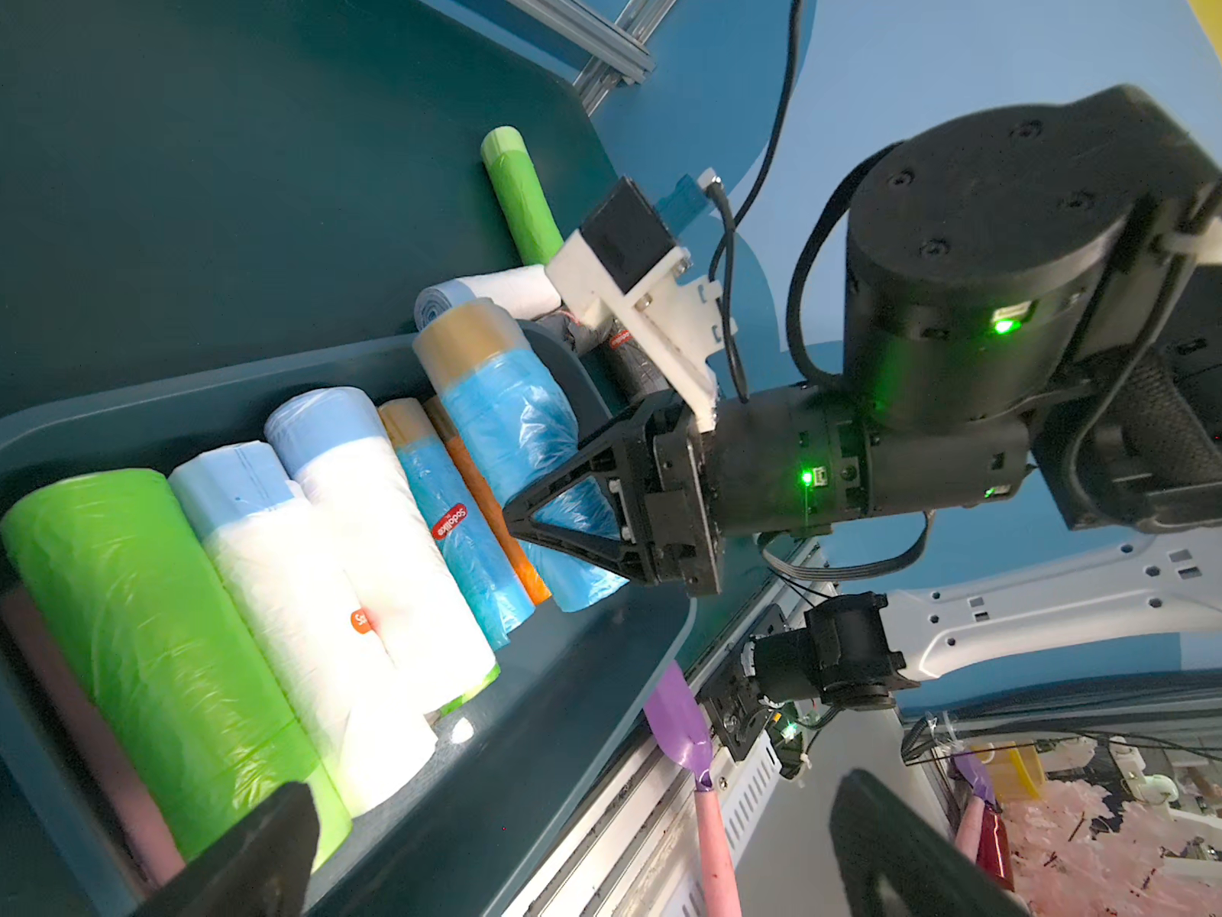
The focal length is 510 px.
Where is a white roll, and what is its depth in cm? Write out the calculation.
Position in the image: (328, 434)
Endpoints: (306, 394), (470, 691)
Apparent size = √((470 − 306)² + (691 − 394)²) = 339 px
Physical size ≈ 14.3 cm
Depth = focal length × physical size ÷ apparent size = 510 × 14.3 ÷ 339 = 21.5 cm
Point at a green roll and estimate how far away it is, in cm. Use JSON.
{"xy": [108, 558], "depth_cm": 16.2}
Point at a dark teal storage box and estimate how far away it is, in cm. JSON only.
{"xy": [444, 851], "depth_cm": 25.6}
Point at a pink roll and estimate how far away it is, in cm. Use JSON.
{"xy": [149, 838], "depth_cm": 17.4}
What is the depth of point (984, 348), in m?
0.133
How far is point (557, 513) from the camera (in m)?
0.244
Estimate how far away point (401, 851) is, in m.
0.261
